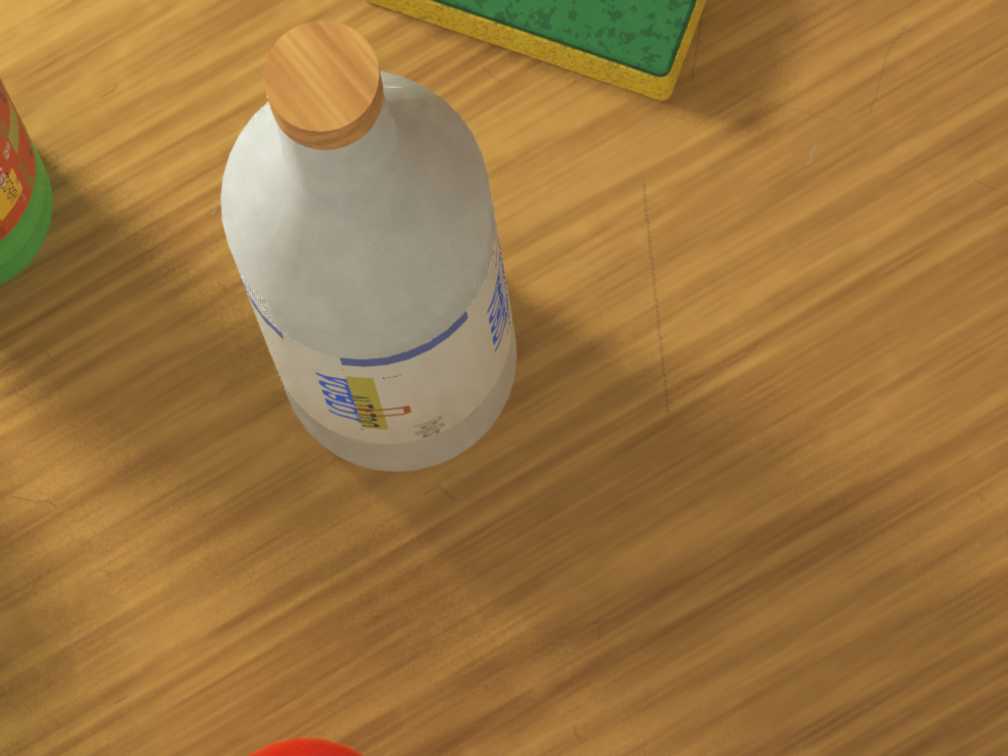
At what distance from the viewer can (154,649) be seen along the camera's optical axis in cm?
146.5

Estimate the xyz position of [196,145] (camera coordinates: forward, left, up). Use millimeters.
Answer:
(1504, 100, 76)

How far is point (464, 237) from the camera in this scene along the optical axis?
1291 mm

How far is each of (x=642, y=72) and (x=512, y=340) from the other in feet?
0.32

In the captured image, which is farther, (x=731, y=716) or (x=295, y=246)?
(x=731, y=716)

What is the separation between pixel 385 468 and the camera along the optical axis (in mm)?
1471

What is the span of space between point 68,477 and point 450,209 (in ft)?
0.81

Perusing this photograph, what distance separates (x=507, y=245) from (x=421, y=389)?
126 millimetres

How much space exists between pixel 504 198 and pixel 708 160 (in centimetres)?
6.7

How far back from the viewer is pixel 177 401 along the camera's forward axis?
4.868ft

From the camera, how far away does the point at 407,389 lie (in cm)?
137.1

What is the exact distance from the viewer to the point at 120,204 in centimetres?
150.0

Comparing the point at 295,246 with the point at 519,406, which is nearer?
the point at 295,246

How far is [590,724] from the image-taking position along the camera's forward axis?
4.767ft

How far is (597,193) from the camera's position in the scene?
1494mm

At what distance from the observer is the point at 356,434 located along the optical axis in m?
1.43

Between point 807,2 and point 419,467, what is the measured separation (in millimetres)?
199

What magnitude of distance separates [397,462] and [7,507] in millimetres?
127

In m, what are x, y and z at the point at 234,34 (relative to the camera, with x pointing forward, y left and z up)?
(1.512, 0.088, 0.112)

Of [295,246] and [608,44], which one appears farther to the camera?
[608,44]

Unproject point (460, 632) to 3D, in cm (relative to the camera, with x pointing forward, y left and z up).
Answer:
(146.2, 1.4, -8.1)
